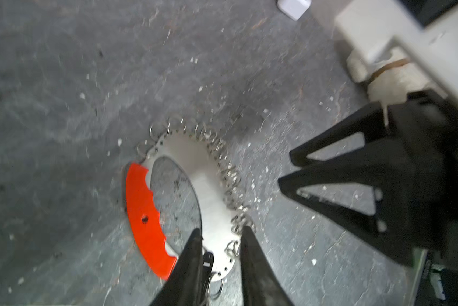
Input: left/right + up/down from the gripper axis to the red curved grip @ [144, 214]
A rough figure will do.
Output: 0.09 meters left, 0.07 meters down
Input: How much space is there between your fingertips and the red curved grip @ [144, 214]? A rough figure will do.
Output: 0.14 meters
